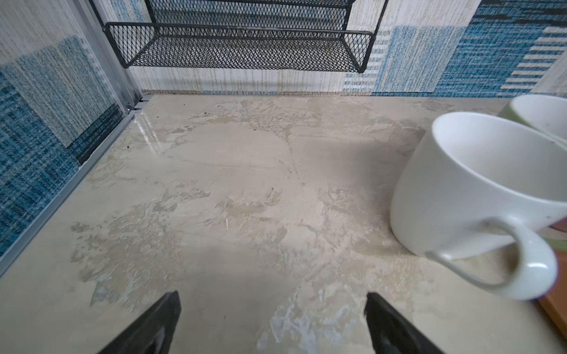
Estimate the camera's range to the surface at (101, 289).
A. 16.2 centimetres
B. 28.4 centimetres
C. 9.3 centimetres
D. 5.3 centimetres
A
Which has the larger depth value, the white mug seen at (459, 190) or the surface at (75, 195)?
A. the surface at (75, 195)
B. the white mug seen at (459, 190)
A
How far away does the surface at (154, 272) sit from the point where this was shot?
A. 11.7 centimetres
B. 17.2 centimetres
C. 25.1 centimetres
B
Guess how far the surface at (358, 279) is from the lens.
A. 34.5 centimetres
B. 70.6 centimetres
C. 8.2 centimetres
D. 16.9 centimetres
D
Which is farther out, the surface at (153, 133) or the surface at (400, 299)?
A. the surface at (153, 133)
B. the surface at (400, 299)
A
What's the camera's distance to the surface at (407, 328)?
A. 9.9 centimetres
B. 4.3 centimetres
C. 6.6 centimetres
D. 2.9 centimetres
C
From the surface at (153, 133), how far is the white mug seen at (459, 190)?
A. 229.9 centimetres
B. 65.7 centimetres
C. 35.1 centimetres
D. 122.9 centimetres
C
